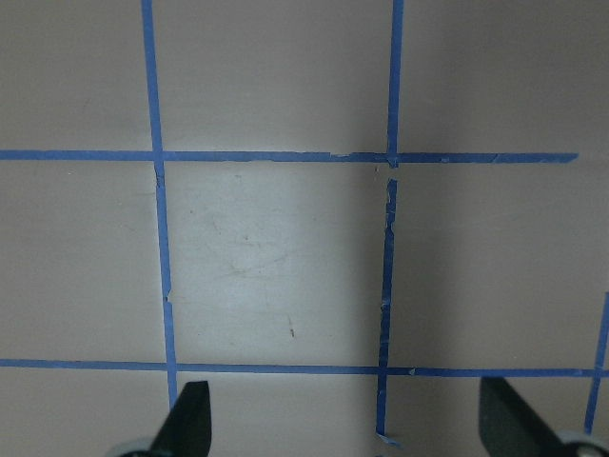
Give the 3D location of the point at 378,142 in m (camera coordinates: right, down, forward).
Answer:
(0.070, -0.085, 0.440)

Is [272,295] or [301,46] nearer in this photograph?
[301,46]

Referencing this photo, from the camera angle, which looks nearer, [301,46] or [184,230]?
[301,46]

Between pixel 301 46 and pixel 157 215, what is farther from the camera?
pixel 157 215

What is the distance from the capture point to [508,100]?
426 mm

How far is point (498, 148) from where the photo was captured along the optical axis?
437 millimetres

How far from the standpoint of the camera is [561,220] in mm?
452

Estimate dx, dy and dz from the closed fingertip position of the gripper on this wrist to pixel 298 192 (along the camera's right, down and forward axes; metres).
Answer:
(-0.022, -0.095, 0.294)

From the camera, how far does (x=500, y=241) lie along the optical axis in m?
0.459

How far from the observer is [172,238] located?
0.471m

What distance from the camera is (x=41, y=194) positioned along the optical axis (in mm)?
465

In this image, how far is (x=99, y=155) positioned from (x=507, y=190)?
1.375 feet

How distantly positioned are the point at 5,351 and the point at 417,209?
1.633 ft

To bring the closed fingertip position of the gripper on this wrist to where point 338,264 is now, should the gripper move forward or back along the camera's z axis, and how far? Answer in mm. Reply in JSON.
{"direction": "forward", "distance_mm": 311}

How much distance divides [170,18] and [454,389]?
49.4 centimetres

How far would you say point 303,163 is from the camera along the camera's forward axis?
17.63 inches

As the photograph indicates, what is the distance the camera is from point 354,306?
1.581ft

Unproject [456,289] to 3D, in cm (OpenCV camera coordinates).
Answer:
(15.9, 6.7, 47.3)

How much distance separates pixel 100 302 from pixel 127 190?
0.133m

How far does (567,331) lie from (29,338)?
60.7 cm

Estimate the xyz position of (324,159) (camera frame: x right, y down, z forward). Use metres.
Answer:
(0.017, -0.069, 0.446)

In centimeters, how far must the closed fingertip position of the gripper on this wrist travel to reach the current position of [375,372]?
36.1

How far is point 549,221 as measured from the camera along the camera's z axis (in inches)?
17.80

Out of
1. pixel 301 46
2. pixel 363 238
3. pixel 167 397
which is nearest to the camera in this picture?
pixel 301 46

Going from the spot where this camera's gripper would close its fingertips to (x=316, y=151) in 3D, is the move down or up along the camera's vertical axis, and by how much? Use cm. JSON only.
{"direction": "up", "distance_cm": 13.5}

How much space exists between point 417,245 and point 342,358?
6.07 inches

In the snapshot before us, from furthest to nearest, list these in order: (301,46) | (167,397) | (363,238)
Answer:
(167,397), (363,238), (301,46)
